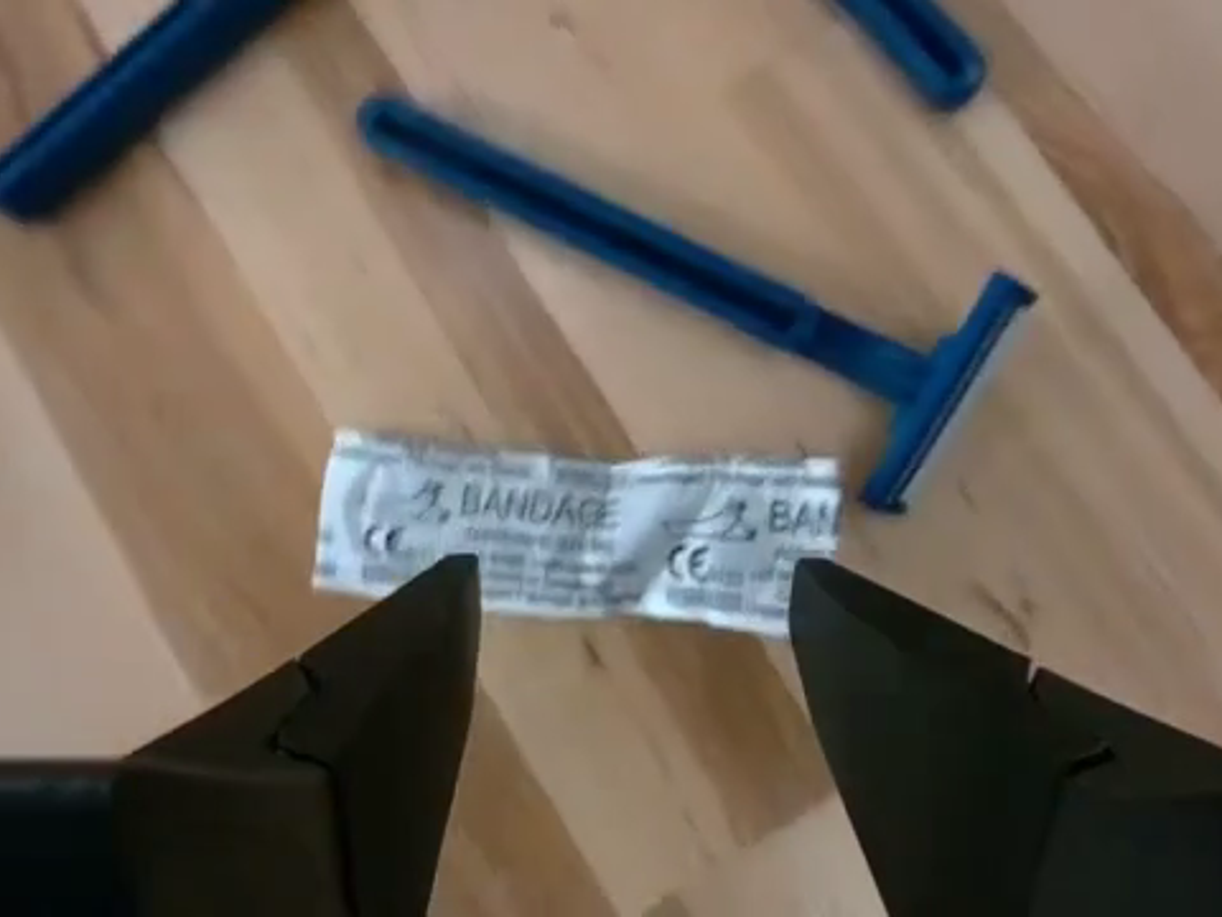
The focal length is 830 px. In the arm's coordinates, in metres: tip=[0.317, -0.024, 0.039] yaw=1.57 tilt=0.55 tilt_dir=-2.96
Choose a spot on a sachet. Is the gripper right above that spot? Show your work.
Sachet: pixel (584, 533)
Where the gripper would land: (644, 612)
Offset right in the picture ≈ -0.010 m
Offset up in the picture ≈ 0.013 m
Picture right, in the arm's axes = (cos(yaw), sin(yaw)) = (cos(1.57), sin(1.57)) = (0.001, 1.000)
Picture up, in the arm's axes = (-sin(yaw), cos(yaw)) = (-1.000, 0.001)
Move = offset right × picture right + offset up × picture up = -0.010 × (0.001, 1.000) + 0.013 × (-1.000, 0.001) = (-0.013, -0.010) m
Target = tip + move = (0.317, -0.024) + (-0.013, -0.010) = (0.304, -0.034) m
Distance to move = √((-0.013)² + (-0.010)²) = 0.016 m
Lined up (within 0.02 m)? 0.016 < 0.02, so yes
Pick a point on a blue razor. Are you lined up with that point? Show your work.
Blue razor: pixel (714, 294)
Where the gripper would land: (644, 612)
Offset right in the picture ≈ 0.013 m
Offset up in the picture ≈ 0.052 m
Picture right, in the arm's axes = (cos(yaw), sin(yaw)) = (cos(1.57), sin(1.57)) = (0.001, 1.000)
Picture up, in the arm's axes = (-sin(yaw), cos(yaw)) = (-1.000, 0.001)
Move = offset right × picture right + offset up × picture up = 0.013 × (0.001, 1.000) + 0.052 × (-1.000, 0.001) = (-0.052, 0.013) m
Target = tip + move = (0.317, -0.024) + (-0.052, 0.013) = (0.265, -0.011) m
Distance to move = √((-0.052)² + 0.013²) = 0.054 m
Lined up (within 0.02 m)? 0.054 ≥ 0.02, so no
